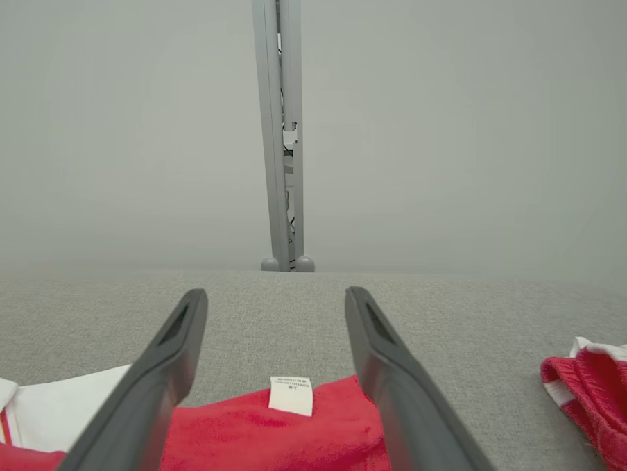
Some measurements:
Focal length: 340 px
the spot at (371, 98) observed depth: 24 inches.
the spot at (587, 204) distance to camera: 26 inches.
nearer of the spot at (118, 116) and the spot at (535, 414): The spot at (535, 414).
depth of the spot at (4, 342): 11 inches.
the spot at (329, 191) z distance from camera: 26 inches.
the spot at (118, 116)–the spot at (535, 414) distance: 28 inches.
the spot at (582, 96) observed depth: 23 inches.
